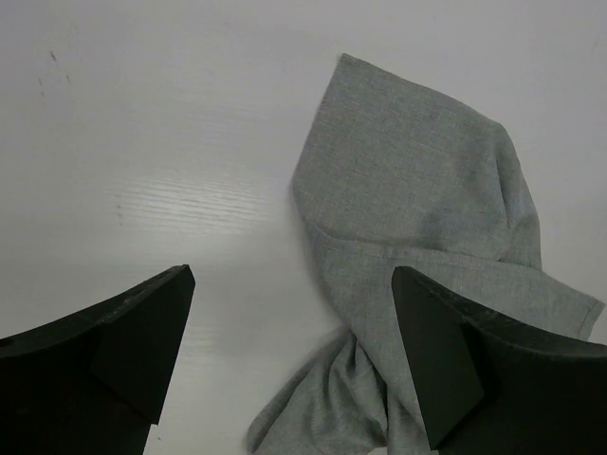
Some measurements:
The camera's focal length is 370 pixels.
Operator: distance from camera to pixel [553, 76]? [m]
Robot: ~0.346 m.
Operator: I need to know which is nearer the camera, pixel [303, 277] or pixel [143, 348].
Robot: Pixel [143, 348].
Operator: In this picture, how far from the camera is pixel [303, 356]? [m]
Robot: ~0.314 m.
